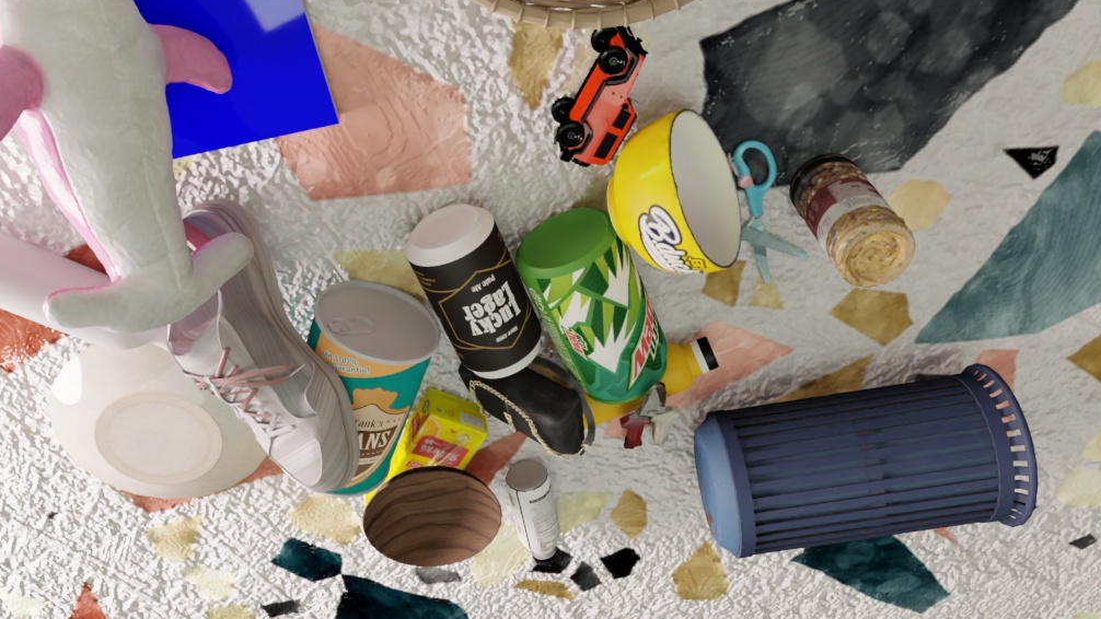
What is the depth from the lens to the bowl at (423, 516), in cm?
87.0
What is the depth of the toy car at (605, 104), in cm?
70.3
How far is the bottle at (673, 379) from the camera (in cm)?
85.7
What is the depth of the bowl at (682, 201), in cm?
72.3
